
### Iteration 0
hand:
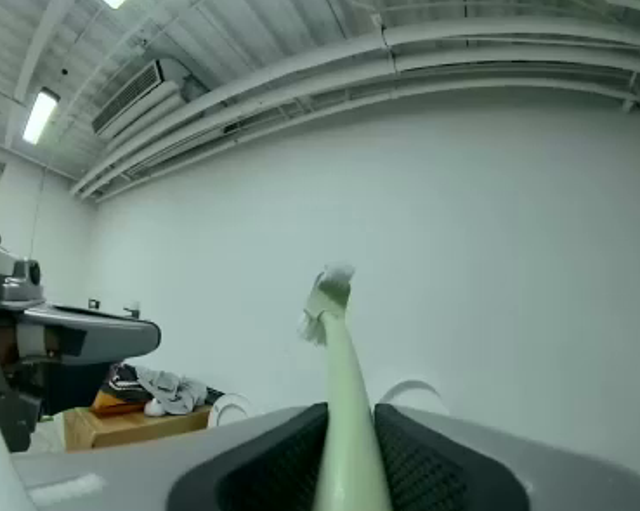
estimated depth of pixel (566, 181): 948 mm.
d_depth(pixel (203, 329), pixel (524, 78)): 682 mm.
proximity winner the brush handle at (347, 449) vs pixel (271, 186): The brush handle at (347, 449).

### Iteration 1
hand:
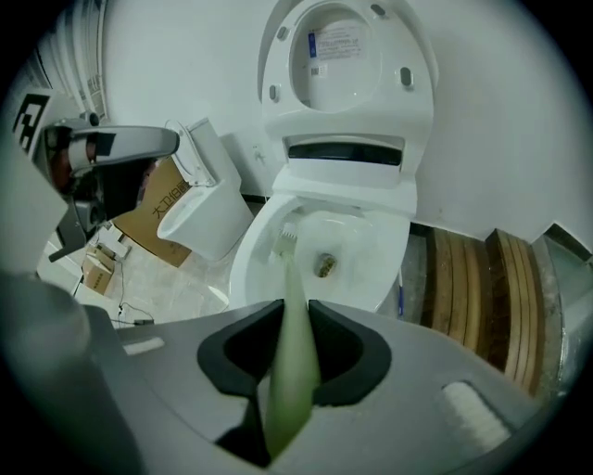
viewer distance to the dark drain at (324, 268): 519 mm.

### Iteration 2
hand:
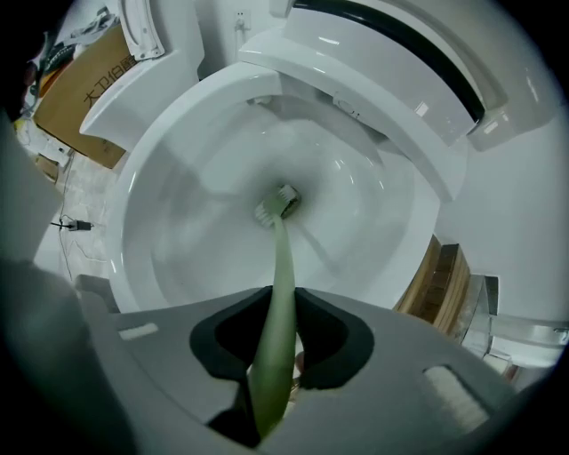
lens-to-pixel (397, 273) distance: 113 mm.
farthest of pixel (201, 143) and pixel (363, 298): Pixel (201, 143).
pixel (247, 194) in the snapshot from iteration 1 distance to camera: 1104 mm.

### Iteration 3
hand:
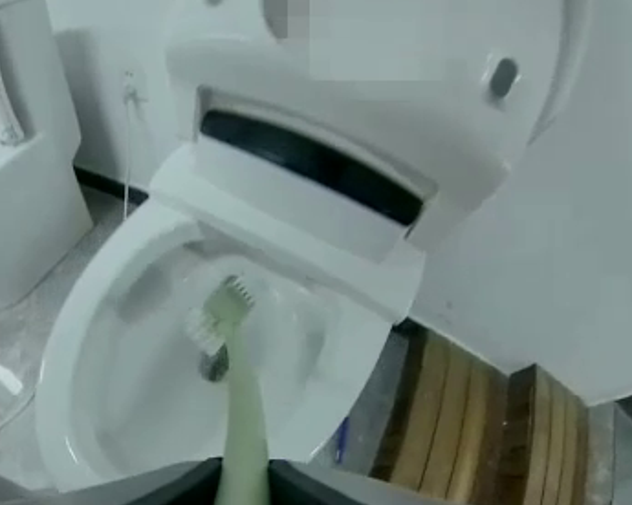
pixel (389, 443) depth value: 603 mm.
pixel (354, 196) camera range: 348 mm.
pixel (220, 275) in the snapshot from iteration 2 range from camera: 207 mm.
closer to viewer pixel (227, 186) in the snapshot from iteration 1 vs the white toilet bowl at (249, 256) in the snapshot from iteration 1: The white toilet bowl at (249, 256) in the snapshot from iteration 1.
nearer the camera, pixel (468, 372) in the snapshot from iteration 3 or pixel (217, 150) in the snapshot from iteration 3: Pixel (217, 150) in the snapshot from iteration 3.
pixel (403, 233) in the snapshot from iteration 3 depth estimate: 356 mm.
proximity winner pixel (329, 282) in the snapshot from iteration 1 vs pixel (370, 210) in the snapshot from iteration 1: Pixel (370, 210) in the snapshot from iteration 1.
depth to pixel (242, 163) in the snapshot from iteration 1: 831 mm.
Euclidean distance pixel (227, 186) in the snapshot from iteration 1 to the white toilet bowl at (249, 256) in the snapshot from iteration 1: 613 mm.
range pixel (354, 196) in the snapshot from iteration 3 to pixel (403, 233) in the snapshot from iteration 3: 75 mm.
